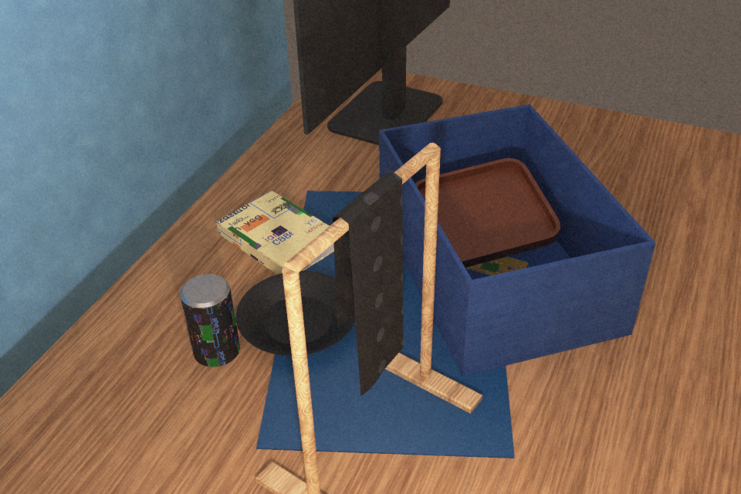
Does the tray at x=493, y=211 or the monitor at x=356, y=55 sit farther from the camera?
monitor
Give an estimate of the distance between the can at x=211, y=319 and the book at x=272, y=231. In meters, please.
0.28
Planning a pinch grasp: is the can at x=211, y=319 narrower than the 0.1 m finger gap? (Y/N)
Y.
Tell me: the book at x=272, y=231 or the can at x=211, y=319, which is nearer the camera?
can
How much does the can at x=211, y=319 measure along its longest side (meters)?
0.13
